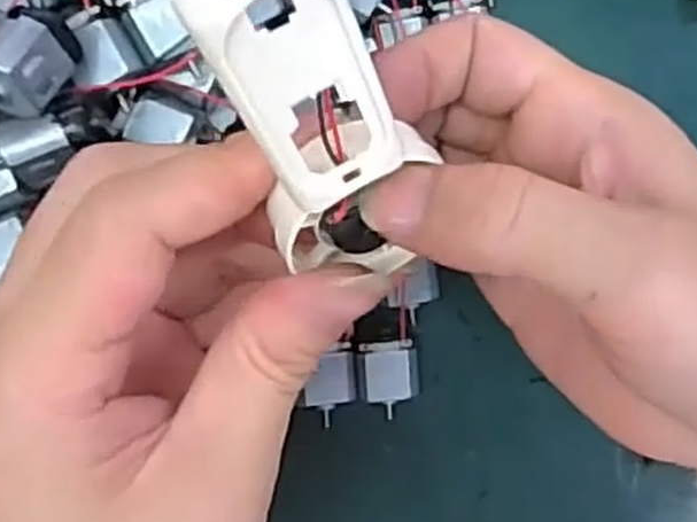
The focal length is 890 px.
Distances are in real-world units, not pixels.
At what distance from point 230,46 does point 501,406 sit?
0.631 ft

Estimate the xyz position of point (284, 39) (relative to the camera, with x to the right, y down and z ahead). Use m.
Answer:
(-0.009, -0.035, 0.143)

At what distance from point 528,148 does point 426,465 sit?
0.457 ft

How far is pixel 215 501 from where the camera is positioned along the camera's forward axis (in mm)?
196

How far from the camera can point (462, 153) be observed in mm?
233

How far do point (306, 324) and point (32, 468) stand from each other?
0.06m

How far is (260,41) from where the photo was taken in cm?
14.1

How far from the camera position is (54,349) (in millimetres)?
181

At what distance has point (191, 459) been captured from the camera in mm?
195

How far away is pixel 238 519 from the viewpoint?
20.2 centimetres

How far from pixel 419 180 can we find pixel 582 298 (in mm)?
41

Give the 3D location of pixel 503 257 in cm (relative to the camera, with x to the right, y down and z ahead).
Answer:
(3.0, -0.1, 17.0)

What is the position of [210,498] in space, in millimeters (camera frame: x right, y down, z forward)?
(-26, 47, 195)

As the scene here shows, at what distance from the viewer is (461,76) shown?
0.20 m

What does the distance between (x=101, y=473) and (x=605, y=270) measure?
0.10 meters

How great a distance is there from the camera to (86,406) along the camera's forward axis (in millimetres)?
186

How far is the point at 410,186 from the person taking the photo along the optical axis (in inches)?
7.17
